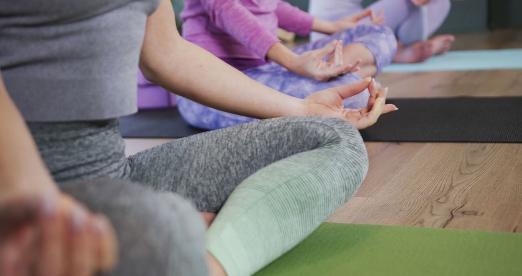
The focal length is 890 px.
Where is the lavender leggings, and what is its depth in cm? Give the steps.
Pixel: (299, 83)
Endpoints: (185, 120), (395, 40)
Size in pixels = sqrt((395 - 185)^2 + (120 - 40)^2) = 225 px
Real size ≈ 58.0 cm
Distance from the camera = focal length * real size / size in pixels = 890 * 58.0 / 225 = 229.4 cm
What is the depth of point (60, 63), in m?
1.381
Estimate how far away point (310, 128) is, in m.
1.505
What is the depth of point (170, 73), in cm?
157.3
